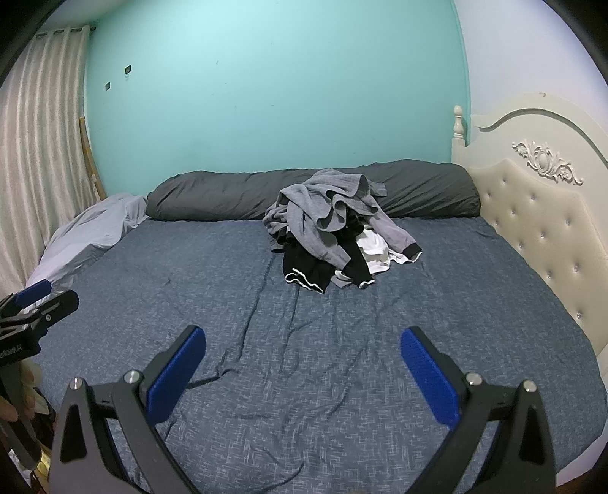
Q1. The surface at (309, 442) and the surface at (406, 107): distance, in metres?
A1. 1.460 metres

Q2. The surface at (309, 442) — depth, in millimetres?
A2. 310 millimetres

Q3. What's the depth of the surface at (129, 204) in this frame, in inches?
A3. 47.7 inches

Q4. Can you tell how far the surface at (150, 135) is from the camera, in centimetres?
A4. 121.9 centimetres

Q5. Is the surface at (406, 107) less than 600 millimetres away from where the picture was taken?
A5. no

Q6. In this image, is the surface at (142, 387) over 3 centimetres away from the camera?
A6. yes

